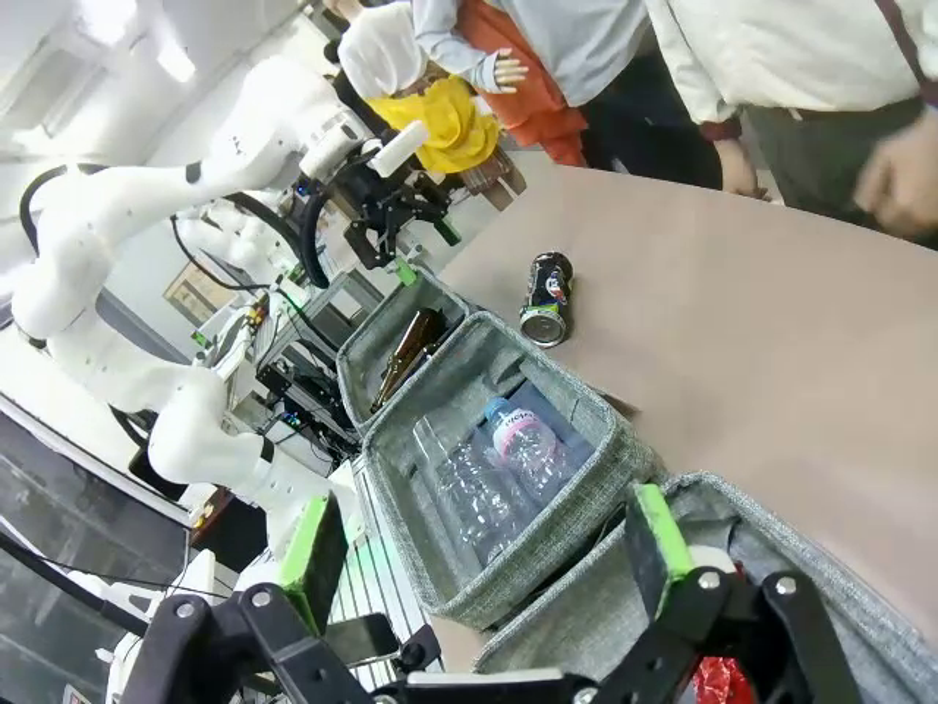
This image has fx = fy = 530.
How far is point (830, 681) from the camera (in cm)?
6.2
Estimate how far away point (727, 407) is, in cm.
42.8
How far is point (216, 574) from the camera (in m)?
1.032
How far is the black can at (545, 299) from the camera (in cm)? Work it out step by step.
Real size ~ 5.3 cm
Endpoints: (527, 298), (570, 301)
Apparent size = sqrt((570 - 527)**2 + (301 - 298)**2) = 43 px
Depth = focal length * real size / apparent size = 530 * 5.3 / 43 = 65.3 cm
